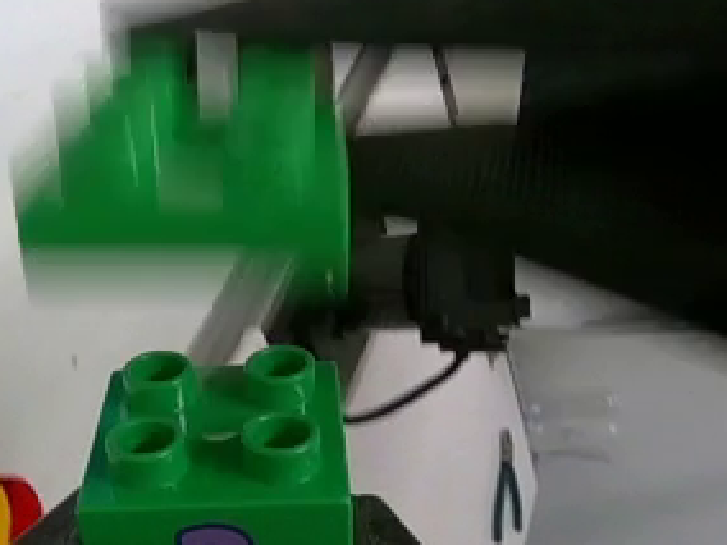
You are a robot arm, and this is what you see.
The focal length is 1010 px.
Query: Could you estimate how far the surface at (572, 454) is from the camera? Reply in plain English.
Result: 121 centimetres from the camera.
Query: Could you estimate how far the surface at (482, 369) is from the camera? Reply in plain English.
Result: 101 centimetres from the camera.
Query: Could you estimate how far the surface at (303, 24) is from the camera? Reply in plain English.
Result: 12 centimetres from the camera.
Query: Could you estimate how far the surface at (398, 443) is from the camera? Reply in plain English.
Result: 79 centimetres from the camera.
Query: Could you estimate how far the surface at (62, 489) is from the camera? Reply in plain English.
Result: 43 centimetres from the camera.
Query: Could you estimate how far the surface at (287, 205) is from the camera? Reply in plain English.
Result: 10 centimetres from the camera.
